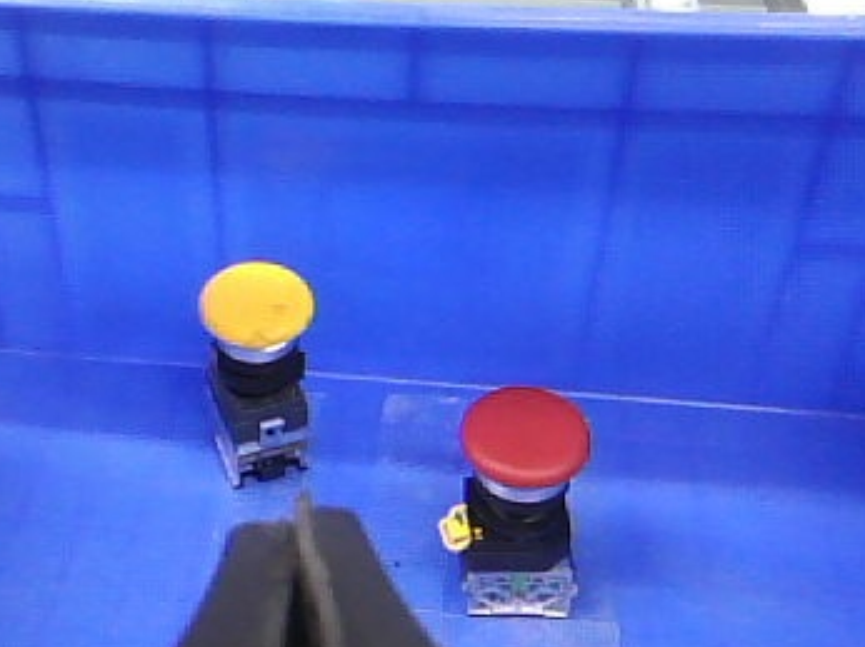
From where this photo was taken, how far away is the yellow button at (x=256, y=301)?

41.5cm

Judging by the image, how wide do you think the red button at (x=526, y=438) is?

3.7cm

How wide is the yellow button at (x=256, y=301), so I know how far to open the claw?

3.8cm

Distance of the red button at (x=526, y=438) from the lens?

36.7cm

